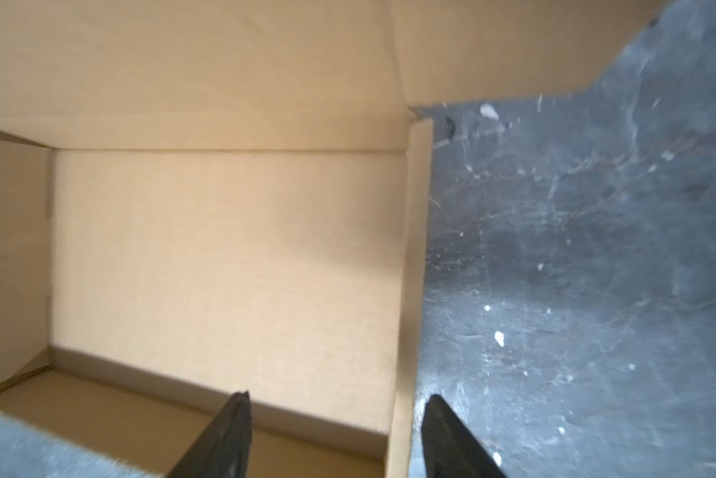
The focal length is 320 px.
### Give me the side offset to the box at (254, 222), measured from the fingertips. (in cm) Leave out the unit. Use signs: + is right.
-5.4

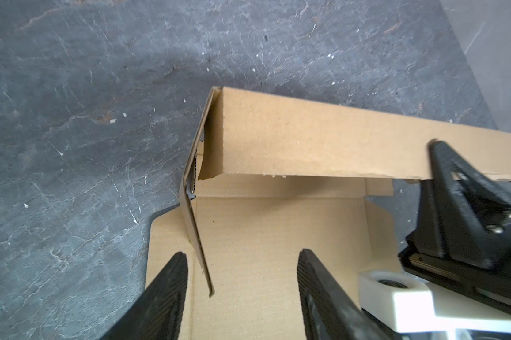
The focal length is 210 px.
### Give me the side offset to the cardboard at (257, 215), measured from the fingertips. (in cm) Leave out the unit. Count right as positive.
+1.8

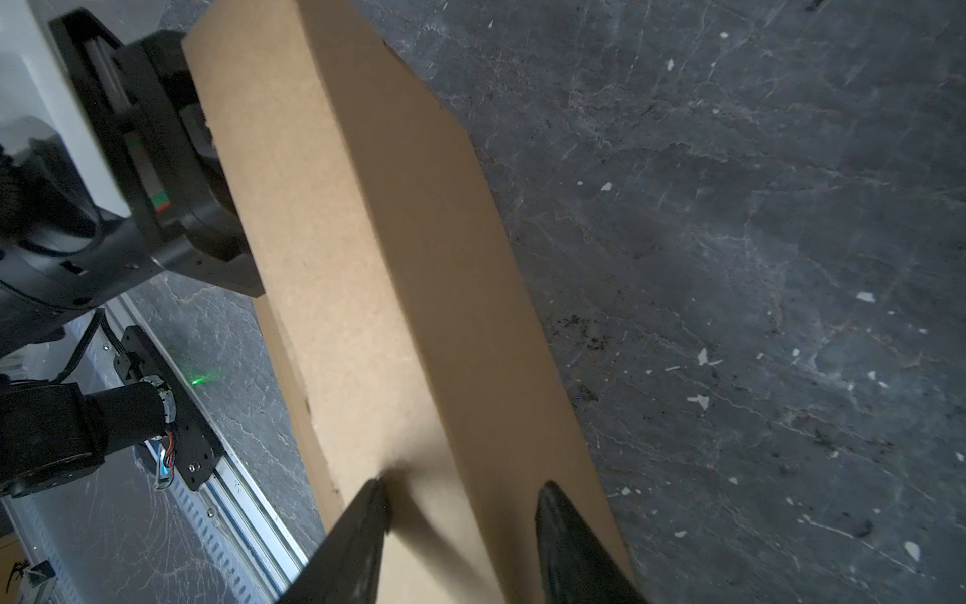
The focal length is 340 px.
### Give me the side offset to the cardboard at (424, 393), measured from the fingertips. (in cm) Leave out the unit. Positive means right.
-1.1

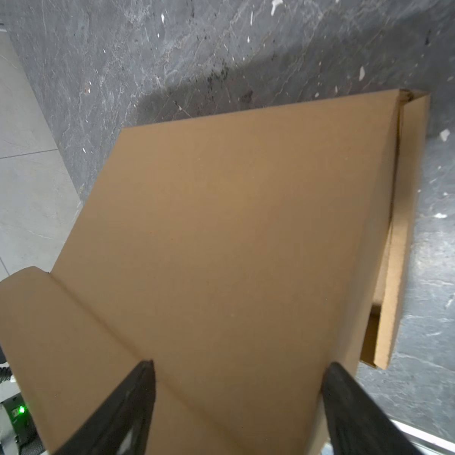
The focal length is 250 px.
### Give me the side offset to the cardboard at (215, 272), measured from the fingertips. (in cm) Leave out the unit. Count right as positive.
-1.5

